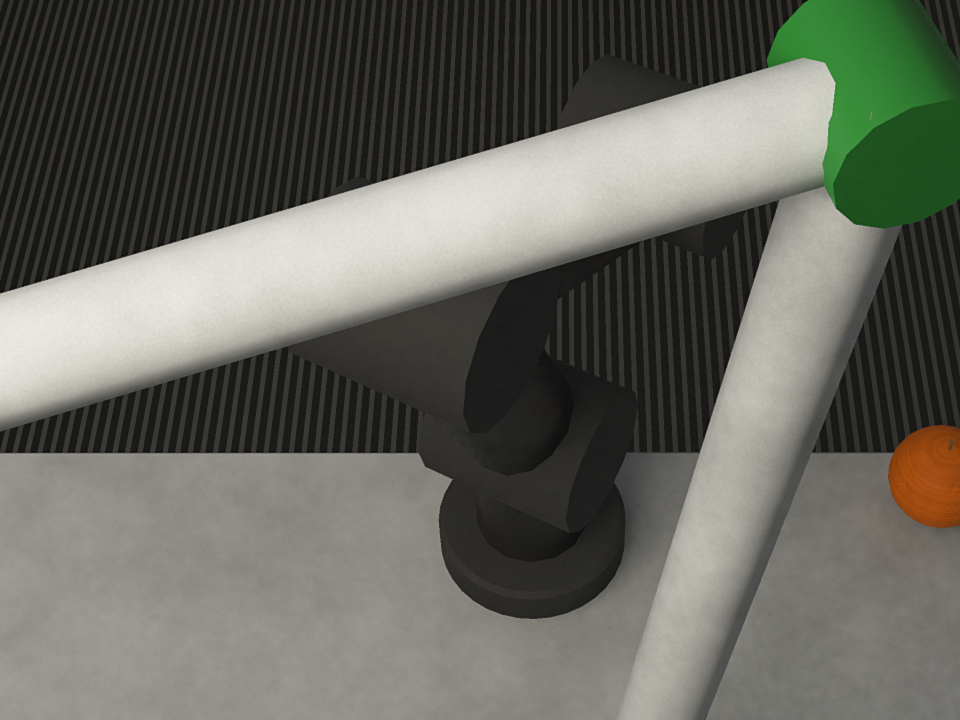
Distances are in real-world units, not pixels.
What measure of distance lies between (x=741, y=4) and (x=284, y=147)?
2.771 ft

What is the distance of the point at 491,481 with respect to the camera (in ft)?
3.67

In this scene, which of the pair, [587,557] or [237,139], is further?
[237,139]

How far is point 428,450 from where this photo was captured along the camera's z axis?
1133mm

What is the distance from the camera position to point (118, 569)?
1.26 meters

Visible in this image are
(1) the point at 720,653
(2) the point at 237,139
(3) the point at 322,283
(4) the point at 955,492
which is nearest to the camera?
(3) the point at 322,283

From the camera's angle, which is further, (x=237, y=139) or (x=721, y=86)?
(x=237, y=139)

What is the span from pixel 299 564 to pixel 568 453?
26.6 cm

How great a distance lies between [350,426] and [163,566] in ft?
4.07

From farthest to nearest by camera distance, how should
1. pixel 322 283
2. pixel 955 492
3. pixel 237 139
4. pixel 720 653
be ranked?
pixel 237 139 → pixel 955 492 → pixel 720 653 → pixel 322 283

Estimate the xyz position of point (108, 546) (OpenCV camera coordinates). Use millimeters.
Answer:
(-273, 137, 1269)

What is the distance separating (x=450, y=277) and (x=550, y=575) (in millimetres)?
693

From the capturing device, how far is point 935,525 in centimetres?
122.4

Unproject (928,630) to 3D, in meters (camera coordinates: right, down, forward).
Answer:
(0.311, 0.188, 1.199)

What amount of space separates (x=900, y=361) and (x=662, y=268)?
0.39 m

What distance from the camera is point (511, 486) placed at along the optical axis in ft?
3.65

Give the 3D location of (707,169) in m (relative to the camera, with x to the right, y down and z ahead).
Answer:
(0.070, -0.058, 0.527)

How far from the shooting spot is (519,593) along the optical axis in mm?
1192

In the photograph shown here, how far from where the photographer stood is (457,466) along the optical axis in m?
1.13

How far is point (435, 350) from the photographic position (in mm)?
845

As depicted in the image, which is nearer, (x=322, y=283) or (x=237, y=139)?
(x=322, y=283)

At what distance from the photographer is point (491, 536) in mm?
1203

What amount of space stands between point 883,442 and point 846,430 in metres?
0.05
